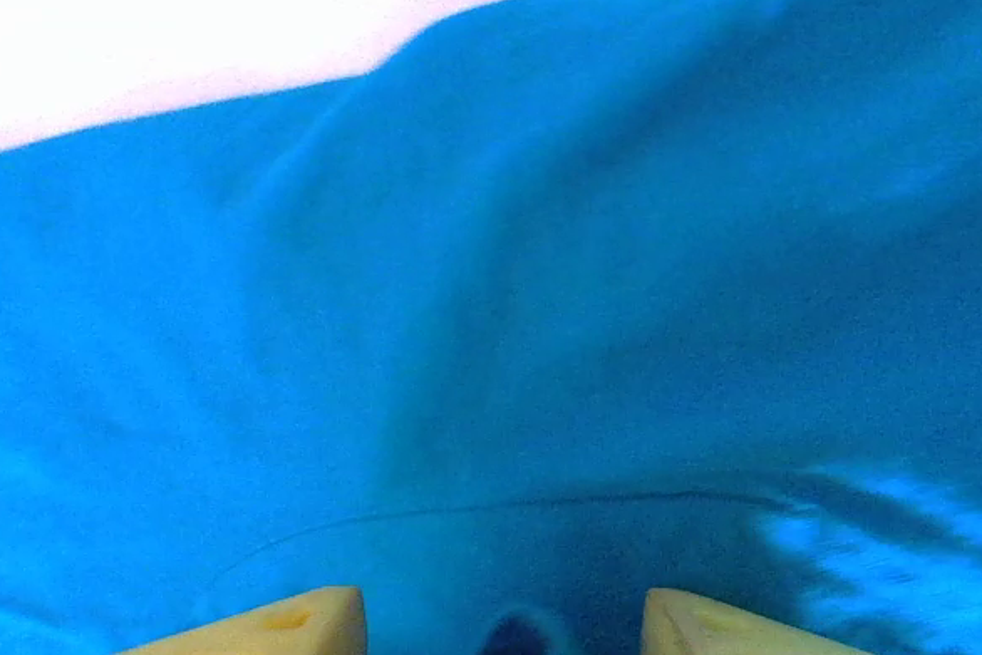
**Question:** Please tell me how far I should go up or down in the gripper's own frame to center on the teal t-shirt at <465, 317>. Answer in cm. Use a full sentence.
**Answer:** The up/down offset of the teal t-shirt at <465, 317> from the tool axis, in the gripper frame, is 3.5 centimetres up.

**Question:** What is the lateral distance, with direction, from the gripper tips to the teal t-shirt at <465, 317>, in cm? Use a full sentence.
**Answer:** In the left-right direction, the teal t-shirt at <465, 317> is displaced from the claw by 0.6 centimetres to the left.

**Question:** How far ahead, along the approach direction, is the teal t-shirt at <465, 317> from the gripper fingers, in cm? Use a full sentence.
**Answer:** Ignoring sideways offset, the teal t-shirt at <465, 317> is ahead of the fingertips along the tool axis by 2.9 centimetres.

